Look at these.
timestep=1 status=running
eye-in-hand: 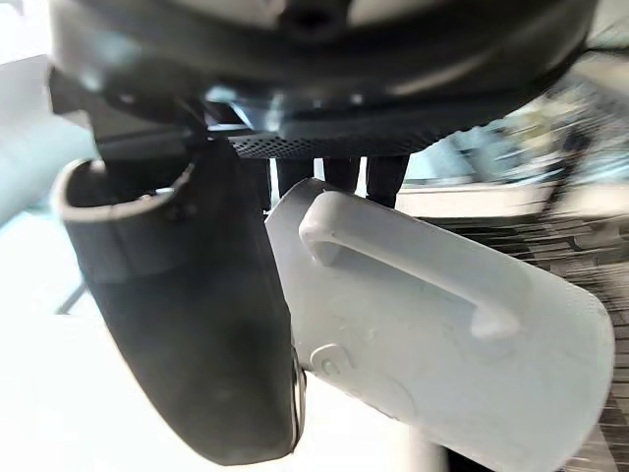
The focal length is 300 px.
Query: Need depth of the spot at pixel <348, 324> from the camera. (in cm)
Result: Approx. 8.4 centimetres
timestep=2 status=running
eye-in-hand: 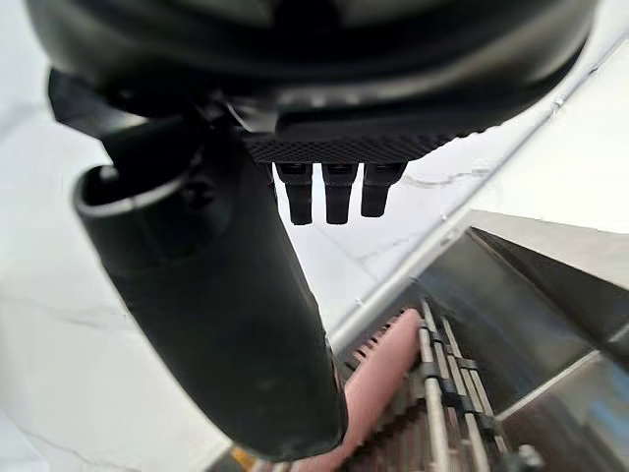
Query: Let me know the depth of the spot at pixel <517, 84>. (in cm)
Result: Approx. 5.3 centimetres
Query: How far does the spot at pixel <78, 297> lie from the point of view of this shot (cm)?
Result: Approx. 64.7 centimetres
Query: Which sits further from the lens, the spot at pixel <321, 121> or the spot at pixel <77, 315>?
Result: The spot at pixel <77, 315>
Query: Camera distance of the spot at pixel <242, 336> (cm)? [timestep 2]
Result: Approx. 6.0 centimetres
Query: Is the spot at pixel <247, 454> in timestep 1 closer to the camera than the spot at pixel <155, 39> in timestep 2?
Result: No
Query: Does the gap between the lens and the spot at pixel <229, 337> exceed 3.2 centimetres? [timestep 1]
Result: Yes
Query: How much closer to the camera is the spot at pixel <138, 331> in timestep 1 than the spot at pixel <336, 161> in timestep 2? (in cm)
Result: 2.8 centimetres
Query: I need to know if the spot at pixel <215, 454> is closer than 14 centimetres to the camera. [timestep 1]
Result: Yes
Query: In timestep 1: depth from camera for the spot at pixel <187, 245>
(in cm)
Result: Approx. 4.9 centimetres
